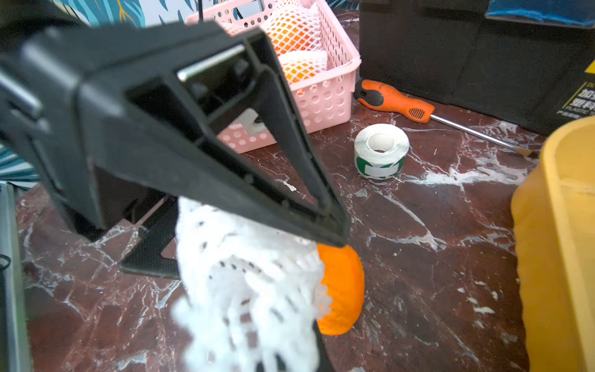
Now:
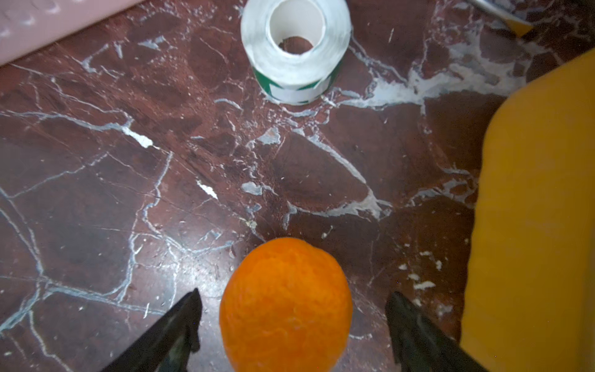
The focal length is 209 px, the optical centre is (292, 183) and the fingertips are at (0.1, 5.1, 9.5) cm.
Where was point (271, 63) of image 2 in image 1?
[367, 155]
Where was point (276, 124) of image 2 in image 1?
[365, 187]
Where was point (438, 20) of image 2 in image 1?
[465, 146]
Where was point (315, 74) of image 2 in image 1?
[390, 160]
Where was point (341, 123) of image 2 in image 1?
[405, 191]
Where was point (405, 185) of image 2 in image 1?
[455, 231]
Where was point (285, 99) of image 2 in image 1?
[372, 175]
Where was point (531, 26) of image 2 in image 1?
[531, 151]
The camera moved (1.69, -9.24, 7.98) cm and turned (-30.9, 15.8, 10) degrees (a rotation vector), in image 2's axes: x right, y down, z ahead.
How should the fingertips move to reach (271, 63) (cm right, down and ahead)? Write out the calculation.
In image 1: (367, 155)
Lens distortion: small, but non-square pixels can throw off triangulation
Estimated depth ≈ 10.3 cm
Right of the camera ≈ -1.1 cm
Down from the camera ≈ -5.5 cm
Offset = (right, down, depth) - fingertips = (-1.1, -5.5, 10.3) - (0.1, 5.1, 9.5) = (-1.2, -10.6, 0.8) cm
Between the fingers? no
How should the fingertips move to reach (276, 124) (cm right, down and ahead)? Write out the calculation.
In image 1: (365, 187)
Lens distortion: small
Without the rotation = (365, 187) rotated by (30.9, -15.8, -10) degrees = (299, 57)
Disparity in y = 57 - 124 = -67 px
Pixels from centre = 57 - 183 = -126 px
Depth = (focal length * move down - pixels from centre * move ahead) / disparity = (209 * (-9.24) - (-126) * 7.98) / (-67) = (-1931.16 - (-1005.48)) / (-67) = -925.68 / (-67) = 13.8 cm
Right of the camera ≈ -1.0 cm
Down from the camera ≈ -3.6 cm
Offset = (right, down, depth) - fingertips = (-1.0, -3.6, 13.8) - (0.1, 5.1, 9.5) = (-1.1, -8.7, 4.3) cm
Between the fingers? no
